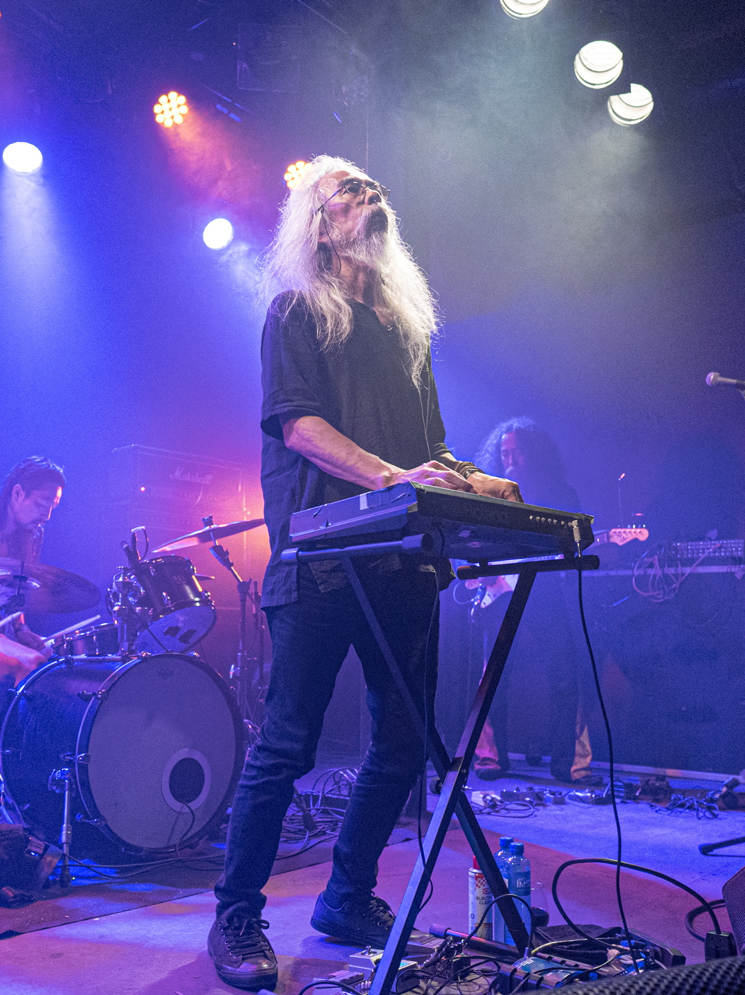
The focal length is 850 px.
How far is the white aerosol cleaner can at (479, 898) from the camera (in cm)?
232.2
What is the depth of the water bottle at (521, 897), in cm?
233.0
